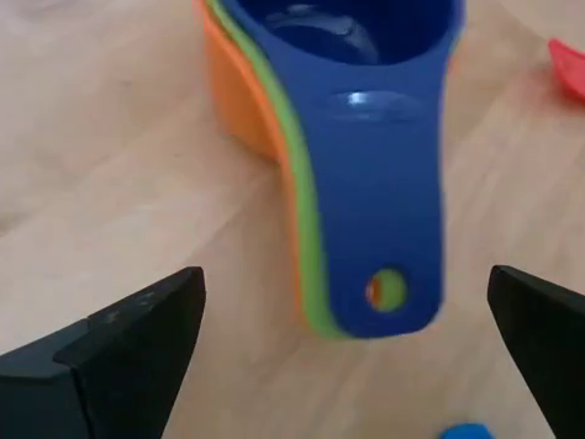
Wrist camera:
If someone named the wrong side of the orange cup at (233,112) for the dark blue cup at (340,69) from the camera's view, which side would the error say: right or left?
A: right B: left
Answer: B
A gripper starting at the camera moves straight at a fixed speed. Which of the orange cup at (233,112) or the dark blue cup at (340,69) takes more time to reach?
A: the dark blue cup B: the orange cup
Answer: B
